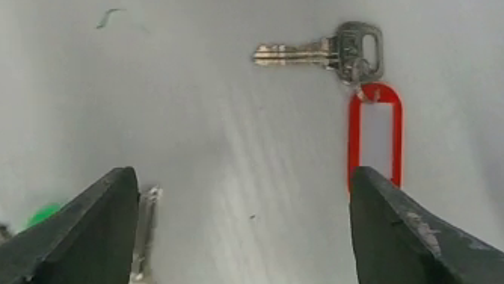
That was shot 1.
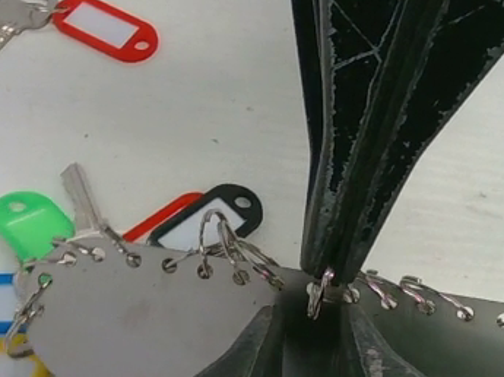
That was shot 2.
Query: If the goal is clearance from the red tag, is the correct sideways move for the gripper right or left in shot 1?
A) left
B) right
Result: A
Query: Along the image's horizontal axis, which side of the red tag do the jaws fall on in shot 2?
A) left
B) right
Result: B
